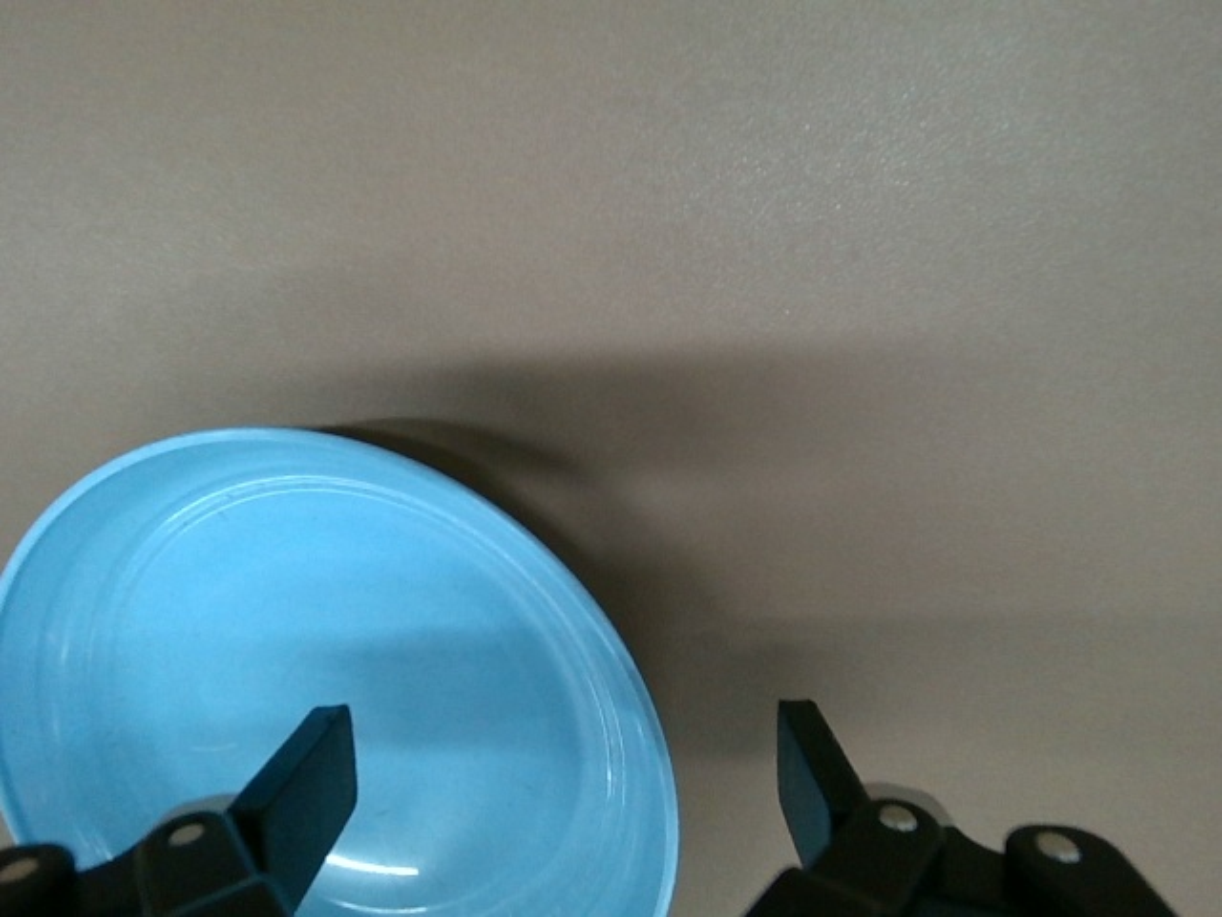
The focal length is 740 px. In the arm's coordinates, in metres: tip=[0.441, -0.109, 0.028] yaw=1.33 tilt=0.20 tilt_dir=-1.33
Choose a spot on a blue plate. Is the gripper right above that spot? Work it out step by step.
Blue plate: at (231, 581)
Spot straight below the gripper: (586, 682)
Error right in the picture ≈ -0.102 m
Error up in the picture ≈ 0.018 m
Picture right, in the arm's axes = (cos(yaw), sin(yaw)) = (cos(1.33), sin(1.33)) = (0.238, 0.971)
Picture up, in the arm's axes = (-sin(yaw), cos(yaw)) = (-0.971, 0.238)
Move = error right × picture right + error up × picture up = -0.102 × (0.238, 0.971) + 0.018 × (-0.971, 0.238) = (-0.042, -0.095) m
New position = tip + move = (0.441, -0.109) + (-0.042, -0.095) = (0.399, -0.204) m
Distance to move = √((-0.042)² + (-0.095)²) = 0.104 m
Lined up (within 0.02 m)? 0.104 ≥ 0.02, so no
